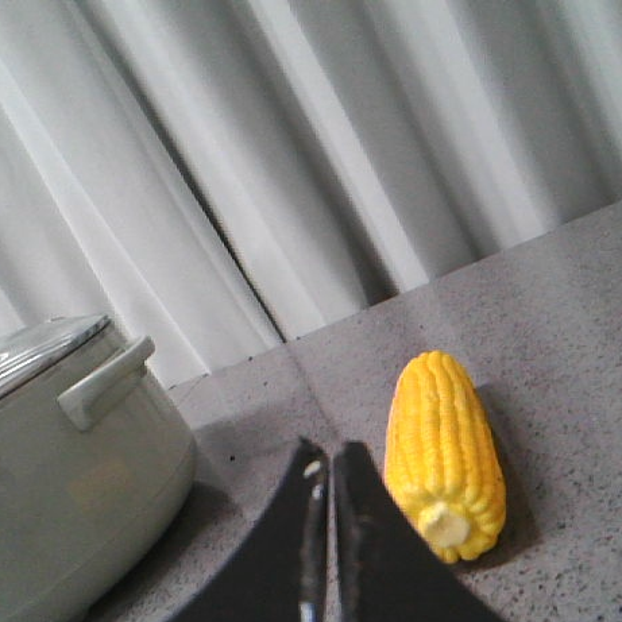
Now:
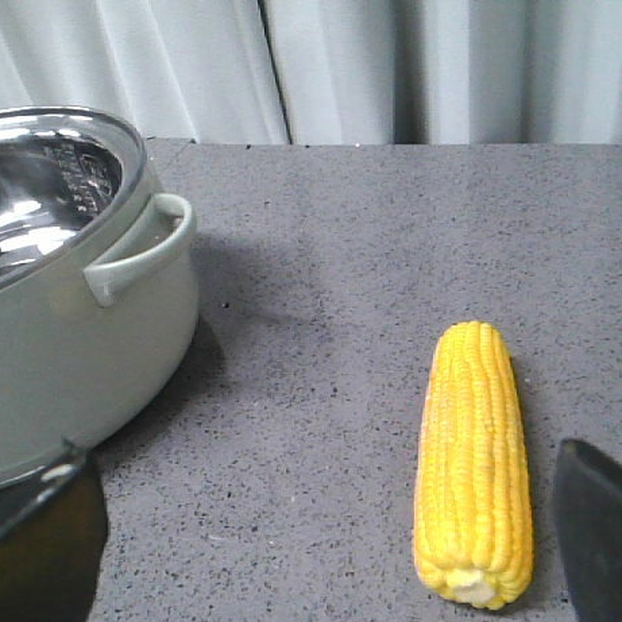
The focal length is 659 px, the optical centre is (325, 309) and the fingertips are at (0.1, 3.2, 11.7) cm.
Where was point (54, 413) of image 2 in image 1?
[54, 547]
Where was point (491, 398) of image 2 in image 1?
[436, 383]
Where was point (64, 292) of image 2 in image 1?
[41, 421]
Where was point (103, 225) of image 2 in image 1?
[66, 358]
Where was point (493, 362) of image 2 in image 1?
[438, 365]
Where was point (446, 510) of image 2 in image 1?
[398, 462]
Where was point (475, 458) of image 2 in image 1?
[421, 419]
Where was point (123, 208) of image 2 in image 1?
[86, 350]
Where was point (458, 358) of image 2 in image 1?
[408, 375]
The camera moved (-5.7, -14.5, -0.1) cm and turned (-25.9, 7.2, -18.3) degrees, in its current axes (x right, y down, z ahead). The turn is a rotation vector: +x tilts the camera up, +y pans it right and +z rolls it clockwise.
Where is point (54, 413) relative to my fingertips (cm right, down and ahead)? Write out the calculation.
Same point in image 1: (54, 547)
Lens distortion: small
Without the rotation = (54, 547) rotated by (25.9, -7.2, 18.3) degrees = (-55, 136)
Shift in y = 136 - 413 = -277 px
Pixels from centre = 136 - 309 = -173 px
Depth = (focal length × move down - pixels from centre × move ahead) / shift = (659 × (-14.5) - (-173) × (-0.1)) / (-277) = (-9555.5 - 17.3) / (-277) = -9572.8 / (-277) = 34.6 cm
Right of the camera = (x - centre x) × depth / focal length = (54 - 325) × 34.6 / 659 = -14.2 cm
Down from the camera = (y - centre y) × depth / focal length = (413 - 309) × 34.6 / 659 = 5.5 cm
From the fingertips = (right, down, depth) - fingertips = (-14.2, 5.5, 34.6) - (0.1, 3.2, 11.7) = (-14.3, 2.3, 22.9) cm
If I closed now, would that point be between the fingertips? no
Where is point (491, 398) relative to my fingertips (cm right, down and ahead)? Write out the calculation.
Same point in image 1: (436, 383)
Lens distortion: small
Without the rotation = (436, 383) rotated by (25.9, -7.2, 18.3) degrees = (375, 101)
Shift in y = 101 - 398 = -297 px
Pixels from centre = 101 - 309 = -208 px
Depth = (focal length × move down - pixels from centre × move ahead) / shift = (659 × (-14.5) - (-208) × (-0.1)) / (-297) = (-9555.5 - 20.8) / (-297) = -9576.3 / (-297) = 32.2 cm
Right of the camera = (x - centre x) × depth / focal length = (491 - 325) × 32.2 / 659 = 8.1 cm
Down from the camera = (y - centre y) × depth / focal length = (398 - 309) × 32.2 / 659 = 4.3 cm
From the fingertips = (right, down, depth) - fingertips = (8.1, 4.3, 32.2) - (0.1, 3.2, 11.7) = (8.0, 1.1, 20.5) cm
If I closed now, would that point be between the fingertips? no
